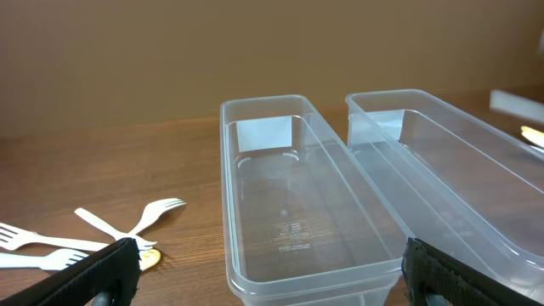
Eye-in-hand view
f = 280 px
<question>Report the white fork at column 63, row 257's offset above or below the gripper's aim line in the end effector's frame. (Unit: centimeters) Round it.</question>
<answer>down: 15 centimeters</answer>
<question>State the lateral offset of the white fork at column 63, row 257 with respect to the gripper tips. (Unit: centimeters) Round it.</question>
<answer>left: 22 centimeters</answer>
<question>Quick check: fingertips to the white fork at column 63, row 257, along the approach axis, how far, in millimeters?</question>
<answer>139 millimeters</answer>
